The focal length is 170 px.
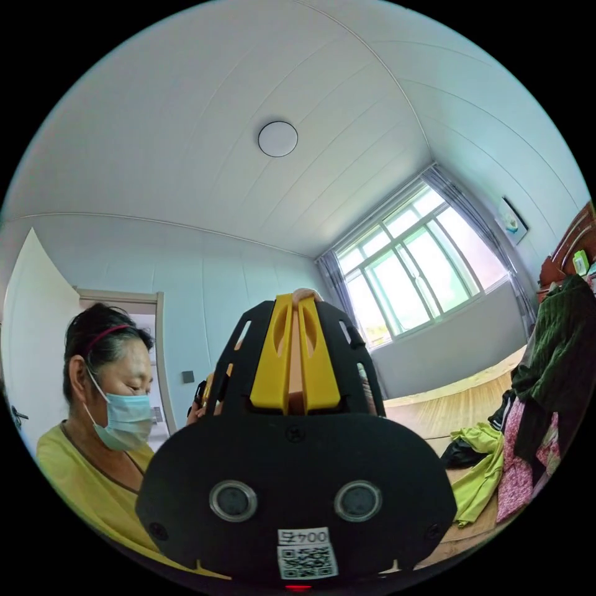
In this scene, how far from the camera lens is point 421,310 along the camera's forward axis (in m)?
2.02

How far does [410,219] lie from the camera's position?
2065 mm

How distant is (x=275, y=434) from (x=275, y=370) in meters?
0.03

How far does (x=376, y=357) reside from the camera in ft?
7.94

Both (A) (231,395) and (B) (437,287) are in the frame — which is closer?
(A) (231,395)

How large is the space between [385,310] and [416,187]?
1.90 meters

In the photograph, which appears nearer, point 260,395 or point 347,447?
point 347,447

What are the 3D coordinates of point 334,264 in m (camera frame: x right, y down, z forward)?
(0.610, -0.651, 2.845)

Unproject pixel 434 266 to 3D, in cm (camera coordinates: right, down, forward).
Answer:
(181.5, -48.4, 187.6)

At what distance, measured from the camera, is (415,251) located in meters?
2.06

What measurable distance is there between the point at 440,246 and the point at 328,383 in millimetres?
2677

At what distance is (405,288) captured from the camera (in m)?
2.19

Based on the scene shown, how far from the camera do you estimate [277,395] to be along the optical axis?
0.203 ft

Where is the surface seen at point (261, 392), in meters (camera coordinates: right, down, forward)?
(-0.015, 0.035, 0.063)

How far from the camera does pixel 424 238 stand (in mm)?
1955

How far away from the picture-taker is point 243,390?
0.06m

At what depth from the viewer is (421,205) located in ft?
6.32

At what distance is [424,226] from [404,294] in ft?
3.38

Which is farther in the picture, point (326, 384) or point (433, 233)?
point (433, 233)

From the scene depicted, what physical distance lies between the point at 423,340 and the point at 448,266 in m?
1.04

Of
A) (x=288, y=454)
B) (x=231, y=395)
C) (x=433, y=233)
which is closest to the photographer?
(x=288, y=454)

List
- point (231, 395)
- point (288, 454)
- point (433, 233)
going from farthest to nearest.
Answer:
point (433, 233)
point (231, 395)
point (288, 454)

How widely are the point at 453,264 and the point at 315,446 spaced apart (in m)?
2.65
